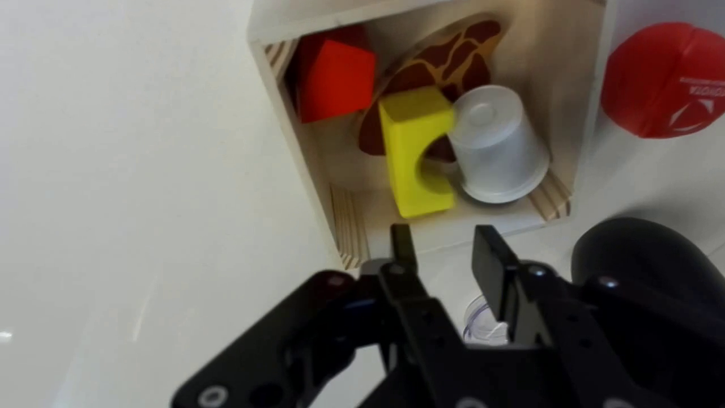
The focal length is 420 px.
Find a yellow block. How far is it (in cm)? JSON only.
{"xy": [408, 158], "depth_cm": 20.5}
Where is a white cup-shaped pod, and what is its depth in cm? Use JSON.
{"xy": [498, 147], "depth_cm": 19.6}
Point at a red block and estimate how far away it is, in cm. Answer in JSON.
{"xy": [337, 79], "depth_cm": 17.2}
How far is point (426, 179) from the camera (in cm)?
22.7
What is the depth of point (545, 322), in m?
0.095
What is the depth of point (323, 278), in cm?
11.9
